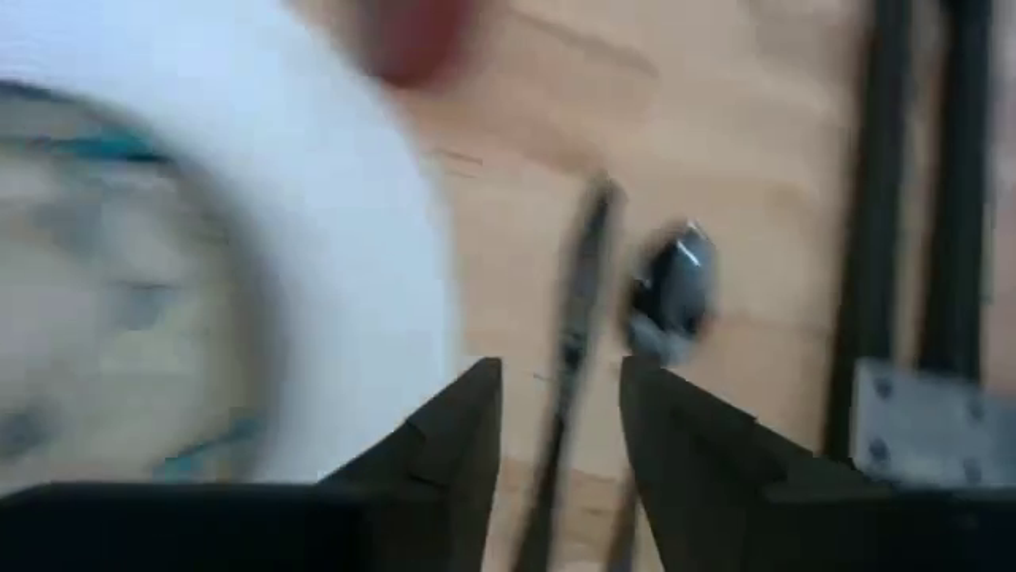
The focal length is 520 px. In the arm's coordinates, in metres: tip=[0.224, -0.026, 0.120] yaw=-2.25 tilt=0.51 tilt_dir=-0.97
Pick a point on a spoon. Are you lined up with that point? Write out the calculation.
Spoon: at (675, 286)
Spot straight below the gripper: (489, 366)
Gap right in the picture ≈ 0.089 m
Gap up in the picture ≈ 0.039 m
Picture right, in the arm's axes = (cos(yaw), sin(yaw)) = (cos(-2.25), sin(-2.25)) = (-0.628, -0.778)
Picture up, in the arm's axes = (-sin(yaw), cos(yaw)) = (0.778, -0.628)
Move = gap right × picture right + gap up × picture up = 0.089 × (-0.628, -0.778) + 0.039 × (0.778, -0.628) = (-0.026, -0.094) m
Target = tip + move = (0.224, -0.026) + (-0.026, -0.094) = (0.198, -0.120) m
Distance to move = √((-0.026)² + (-0.094)²) = 0.098 m
Lined up (within 0.02 m)? 0.098 ≥ 0.02, so no
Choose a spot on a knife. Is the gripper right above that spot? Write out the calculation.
Knife: at (575, 301)
Spot straight below the gripper: (489, 366)
Gap right in the picture ≈ 0.042 m
Gap up in the picture ≈ 0.032 m
Picture right, in the arm's axes = (cos(yaw), sin(yaw)) = (cos(-2.25), sin(-2.25)) = (-0.628, -0.778)
Picture up, in the arm's axes = (-sin(yaw), cos(yaw)) = (0.778, -0.628)
Move = gap right × picture right + gap up × picture up = 0.042 × (-0.628, -0.778) + 0.032 × (0.778, -0.628) = (-0.001, -0.053) m
Target = tip + move = (0.224, -0.026) + (-0.001, -0.053) = (0.223, -0.079) m
Distance to move = √((-0.001)² + (-0.053)²) = 0.053 m
Lined up (within 0.02 m)? 0.053 ≥ 0.02, so no
